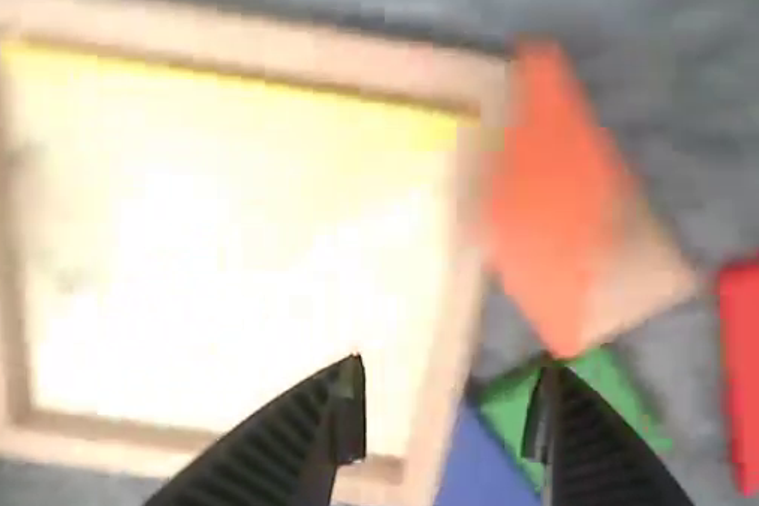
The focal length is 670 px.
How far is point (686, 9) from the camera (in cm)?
14.3
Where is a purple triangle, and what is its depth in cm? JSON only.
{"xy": [484, 497], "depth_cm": 18.4}
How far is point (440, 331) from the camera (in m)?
0.164
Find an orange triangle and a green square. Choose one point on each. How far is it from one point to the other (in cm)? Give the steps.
Orange triangle: at (553, 211), depth ~ 15.3 cm
Green square: at (613, 382), depth ~ 17.2 cm
Difference across the image ~ 4.6 cm
Depth difference = 17.2 - 15.3 = 1.9 cm
Total distance = sqrt(difference across the image**2 + depth difference**2) = sqrt(4.6**2 + 1.9**2) = 5.0 cm
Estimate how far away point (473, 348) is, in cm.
17.7
